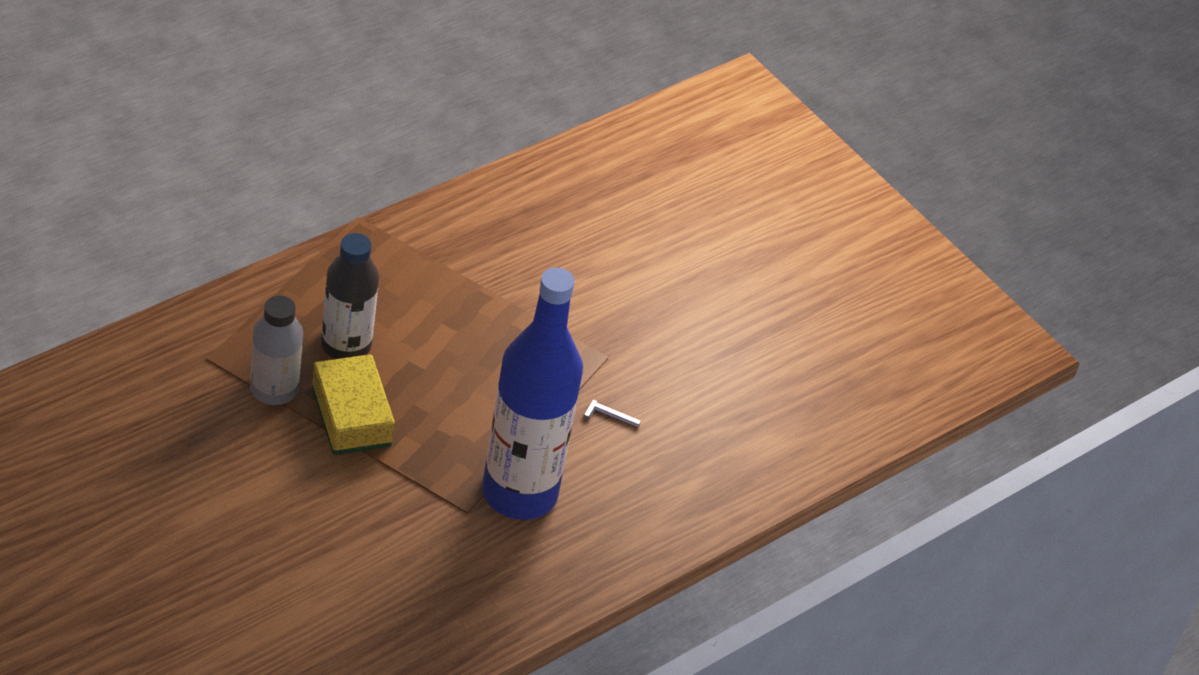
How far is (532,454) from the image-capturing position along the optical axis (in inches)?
100.84

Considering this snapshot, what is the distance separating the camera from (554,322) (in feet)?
8.072

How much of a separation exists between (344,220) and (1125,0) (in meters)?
1.405

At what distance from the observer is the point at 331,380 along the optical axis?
2672 mm

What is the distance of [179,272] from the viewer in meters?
3.721

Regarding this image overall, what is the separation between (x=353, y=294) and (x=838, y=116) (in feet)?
5.257

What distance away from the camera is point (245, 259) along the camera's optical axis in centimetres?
375.4

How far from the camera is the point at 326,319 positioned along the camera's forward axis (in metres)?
2.714

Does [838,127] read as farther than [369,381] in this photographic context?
Yes

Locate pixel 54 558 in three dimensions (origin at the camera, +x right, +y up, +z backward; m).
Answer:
(-0.511, -0.207, -2.531)

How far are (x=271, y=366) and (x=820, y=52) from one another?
177.1cm

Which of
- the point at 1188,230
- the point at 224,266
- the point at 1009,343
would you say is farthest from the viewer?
the point at 1188,230

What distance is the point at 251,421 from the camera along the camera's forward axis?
8.778ft

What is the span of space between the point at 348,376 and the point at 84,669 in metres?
0.410

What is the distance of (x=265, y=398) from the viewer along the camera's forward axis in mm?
2685

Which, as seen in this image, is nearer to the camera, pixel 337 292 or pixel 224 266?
pixel 337 292

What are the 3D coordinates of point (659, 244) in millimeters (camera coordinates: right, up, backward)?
(65, 100, -2920)
